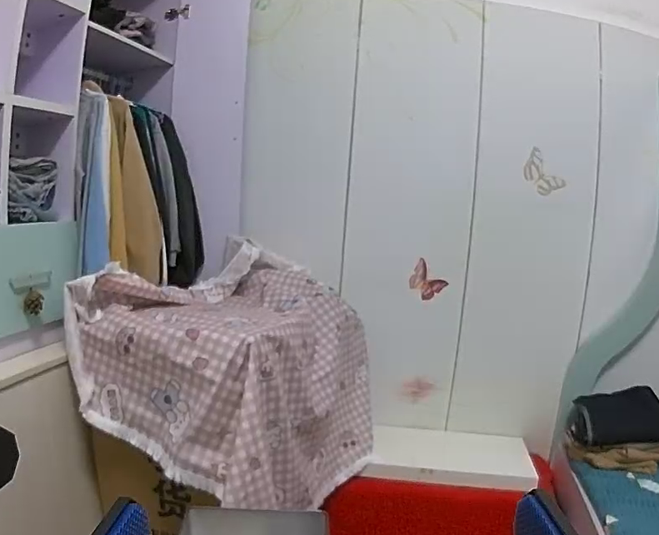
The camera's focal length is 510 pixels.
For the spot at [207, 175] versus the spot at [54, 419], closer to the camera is the spot at [54, 419].
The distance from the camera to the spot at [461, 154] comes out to 1.59 m.
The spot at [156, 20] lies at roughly 1.64 m from the camera.
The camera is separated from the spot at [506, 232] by 1.58 m.
